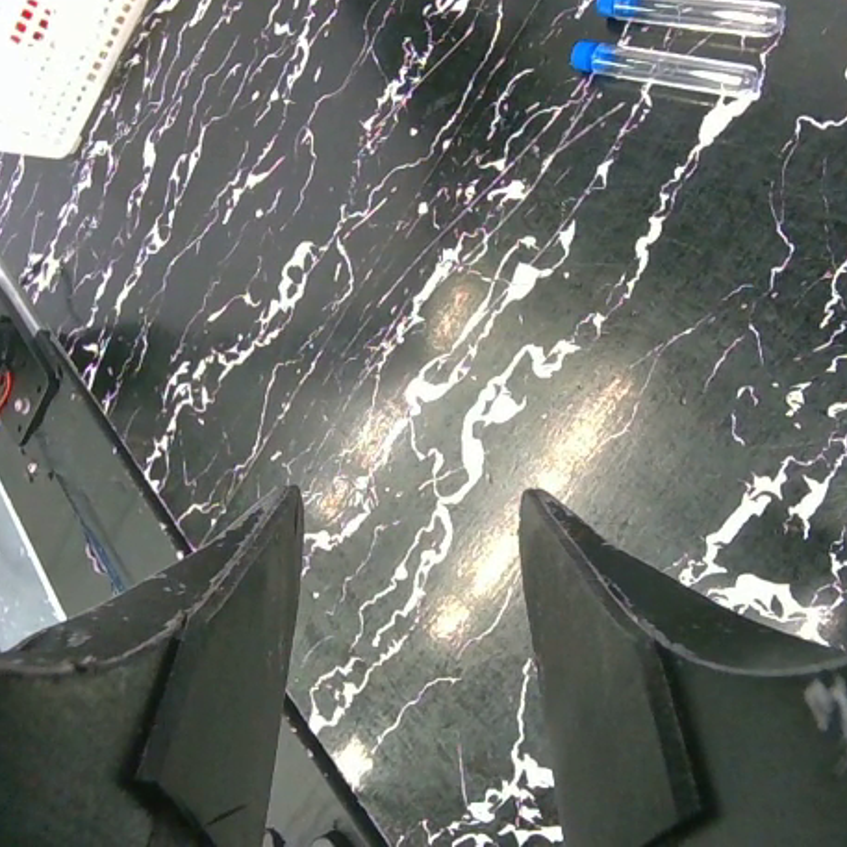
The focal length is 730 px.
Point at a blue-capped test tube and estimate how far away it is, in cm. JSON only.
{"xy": [631, 4], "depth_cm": 33.2}
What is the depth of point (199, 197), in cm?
52.0
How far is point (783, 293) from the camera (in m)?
0.280
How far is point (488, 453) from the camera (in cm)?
34.7
